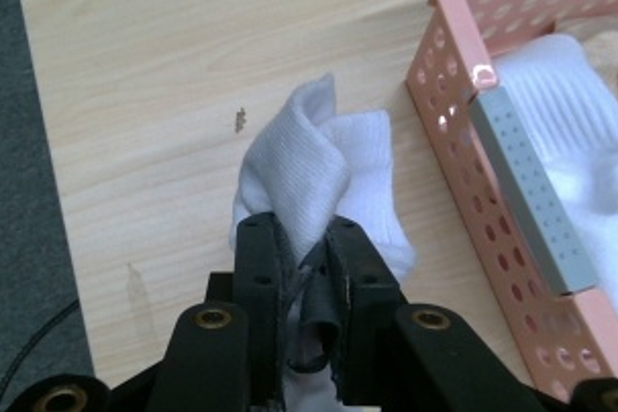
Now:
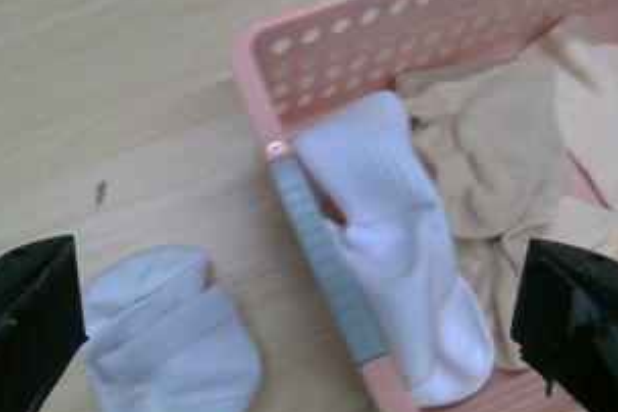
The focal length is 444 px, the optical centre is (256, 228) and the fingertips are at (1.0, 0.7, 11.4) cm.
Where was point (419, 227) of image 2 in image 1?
out of view
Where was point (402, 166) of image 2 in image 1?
[604, 106]
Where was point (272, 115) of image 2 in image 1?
[479, 40]
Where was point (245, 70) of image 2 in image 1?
out of view
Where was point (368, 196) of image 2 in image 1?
[557, 136]
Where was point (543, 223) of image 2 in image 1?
out of view
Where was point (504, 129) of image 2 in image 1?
out of view
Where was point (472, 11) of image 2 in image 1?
out of view
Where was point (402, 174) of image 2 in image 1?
[603, 115]
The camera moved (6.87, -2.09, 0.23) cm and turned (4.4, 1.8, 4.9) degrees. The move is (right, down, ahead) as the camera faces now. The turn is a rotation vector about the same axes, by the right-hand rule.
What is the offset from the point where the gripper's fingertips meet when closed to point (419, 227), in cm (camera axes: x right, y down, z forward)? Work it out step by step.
Same point in image 1: out of view, so can't triangulate
Depth: about 17.2 cm
Right of the camera = (x - centre x) * depth / focal length = (419 - 256) * 17.2 / 444 = 6.3 cm
Down from the camera = (y - centre y) * depth / focal length = (227 - 228) * 17.2 / 444 = 0.0 cm
From the fingertips = (right, down, depth) - fingertips = (6.3, 0.0, 17.2) - (1.0, 0.7, 11.4) = (5.3, -0.7, 5.8) cm
Between the fingers? no
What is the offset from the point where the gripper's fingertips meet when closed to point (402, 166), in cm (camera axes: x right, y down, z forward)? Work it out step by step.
Same point in image 1: (604, 106)
Lens distortion: small
Corrected for the turn = (604, 106) rotated by (-4.4, -1.8, -4.9) degrees = (566, 117)
Disparity in x = 566 - 402 = 164 px
Pixels from centre = 566 - 256 = 310 px
Depth = (focal length * move right - pixels from centre * move ahead) / disparity = (444 * 6.87 - 310 * 0.23) / 164 = (3050.28 - 71.3) / 164 = 2978.98 / 164 = 18.2 cm
Right of the camera = (x - centre x) * depth / focal length = (402 - 256) * 18.2 / 444 = 6.0 cm
Down from the camera = (y - centre y) * depth / focal length = (166 - 228) * 18.2 / 444 = -2.5 cm
From the fingertips = (right, down, depth) - fingertips = (6.0, -2.5, 18.2) - (1.0, 0.7, 11.4) = (5.0, -3.2, 6.8) cm
Between the fingers? no
